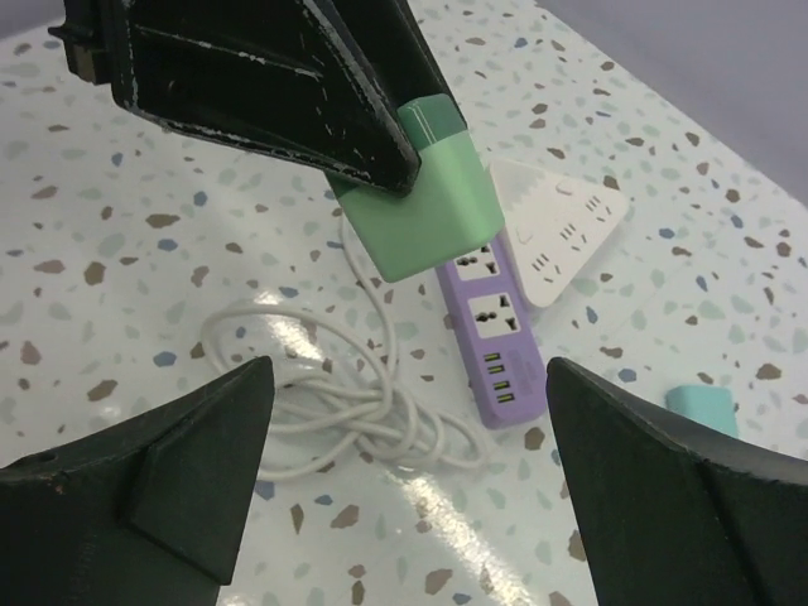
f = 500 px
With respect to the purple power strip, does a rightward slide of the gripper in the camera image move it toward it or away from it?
toward it

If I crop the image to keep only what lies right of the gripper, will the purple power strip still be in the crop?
yes

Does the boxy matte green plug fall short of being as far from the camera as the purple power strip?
yes

